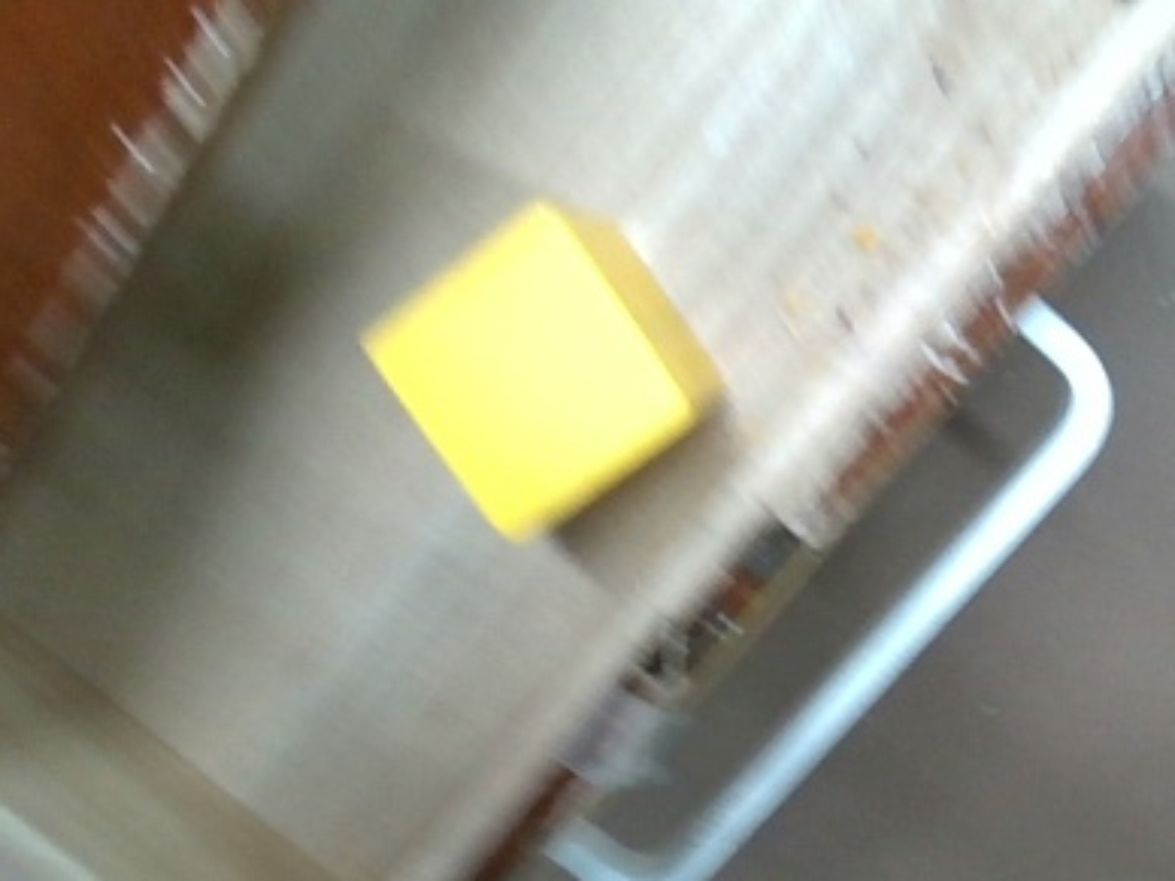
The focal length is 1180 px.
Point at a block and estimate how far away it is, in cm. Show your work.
Location: (534, 367)
Edges: (464, 256), (629, 476)
Apparent span = sqrt((629 - 464)^2 + (476 - 256)^2) = 275 px
True span ≈ 5.4 cm
Depth = focal length * true span / apparent span = 1180 * 5.4 / 275 = 23.2 cm
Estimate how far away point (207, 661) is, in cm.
30.6
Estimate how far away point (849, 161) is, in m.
0.265
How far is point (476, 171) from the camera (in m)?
0.273
